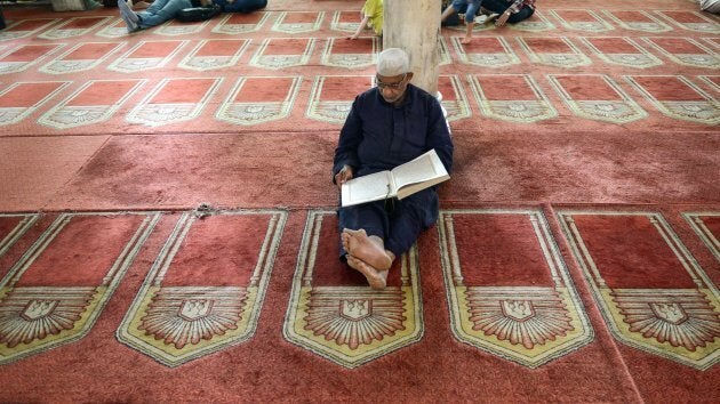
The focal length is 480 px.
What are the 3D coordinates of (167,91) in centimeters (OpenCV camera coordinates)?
(-177, -102, 447)

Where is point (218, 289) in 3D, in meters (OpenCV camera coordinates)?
(-0.67, 0.41, 2.30)

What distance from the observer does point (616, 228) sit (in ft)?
8.56

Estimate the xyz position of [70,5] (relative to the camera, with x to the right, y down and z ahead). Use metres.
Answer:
(-4.36, -2.97, 7.30)

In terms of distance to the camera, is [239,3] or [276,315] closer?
[276,315]

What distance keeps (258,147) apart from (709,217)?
282 centimetres

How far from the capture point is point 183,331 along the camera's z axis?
6.84 feet

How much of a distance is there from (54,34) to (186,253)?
5.43 m

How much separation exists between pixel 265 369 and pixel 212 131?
7.59 ft

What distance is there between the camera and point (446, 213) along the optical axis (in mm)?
2760

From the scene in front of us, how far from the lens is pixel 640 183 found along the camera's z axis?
2990 mm

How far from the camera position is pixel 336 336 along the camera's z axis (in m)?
2.04

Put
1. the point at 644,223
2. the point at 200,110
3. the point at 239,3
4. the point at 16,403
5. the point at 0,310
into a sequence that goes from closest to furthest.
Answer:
the point at 16,403, the point at 0,310, the point at 644,223, the point at 200,110, the point at 239,3

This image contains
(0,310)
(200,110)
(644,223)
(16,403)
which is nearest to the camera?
(16,403)

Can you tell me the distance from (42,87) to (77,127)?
1247 millimetres

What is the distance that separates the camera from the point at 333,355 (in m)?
1.96

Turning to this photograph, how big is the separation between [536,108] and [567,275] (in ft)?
6.77

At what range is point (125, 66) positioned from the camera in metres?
5.13

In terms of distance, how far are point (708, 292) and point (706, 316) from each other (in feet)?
0.57

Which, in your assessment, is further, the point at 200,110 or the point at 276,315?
the point at 200,110

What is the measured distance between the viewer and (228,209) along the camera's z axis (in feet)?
9.32

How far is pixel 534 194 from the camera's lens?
2904 millimetres

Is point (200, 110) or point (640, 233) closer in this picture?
point (640, 233)
